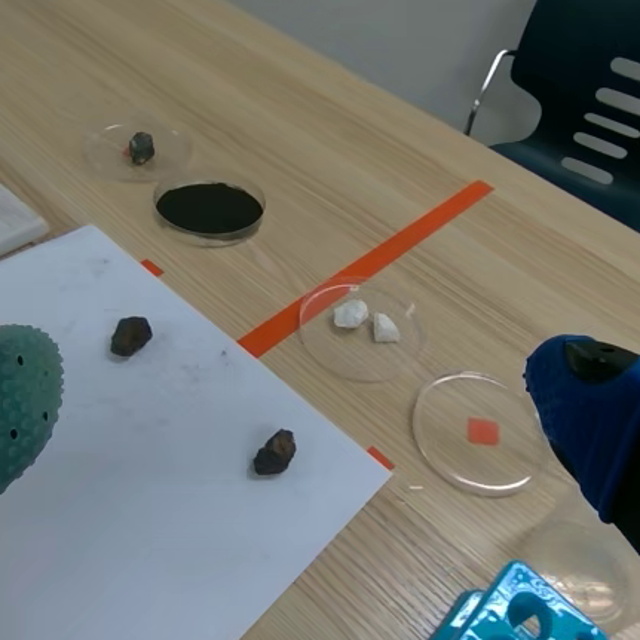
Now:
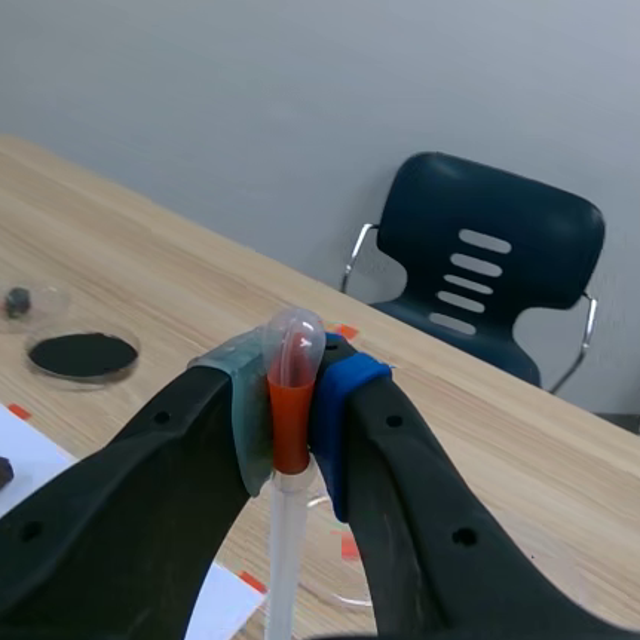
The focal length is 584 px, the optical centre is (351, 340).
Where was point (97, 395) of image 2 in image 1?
[224, 253]
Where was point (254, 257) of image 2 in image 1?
[381, 96]
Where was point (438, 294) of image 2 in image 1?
[575, 136]
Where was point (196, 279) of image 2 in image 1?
[319, 122]
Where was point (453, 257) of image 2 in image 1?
[600, 92]
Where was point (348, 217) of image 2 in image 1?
[481, 43]
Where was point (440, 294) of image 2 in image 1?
[577, 136]
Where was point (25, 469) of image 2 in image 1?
[161, 328]
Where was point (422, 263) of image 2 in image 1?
[561, 98]
